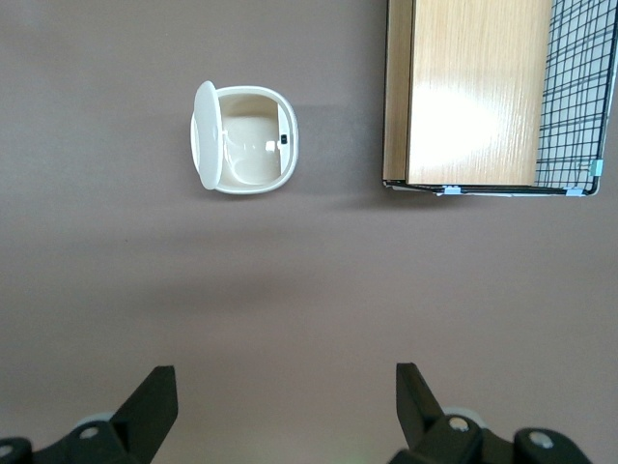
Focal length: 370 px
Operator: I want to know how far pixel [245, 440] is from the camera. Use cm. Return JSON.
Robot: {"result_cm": 67.0}
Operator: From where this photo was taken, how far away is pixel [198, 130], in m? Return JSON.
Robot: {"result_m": 0.447}
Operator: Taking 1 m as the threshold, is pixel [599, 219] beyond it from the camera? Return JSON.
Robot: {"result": false}
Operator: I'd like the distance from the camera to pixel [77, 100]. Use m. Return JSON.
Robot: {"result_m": 0.575}
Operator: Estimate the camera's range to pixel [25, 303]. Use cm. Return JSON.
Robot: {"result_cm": 62.4}
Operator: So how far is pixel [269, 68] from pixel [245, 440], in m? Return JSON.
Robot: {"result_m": 0.640}
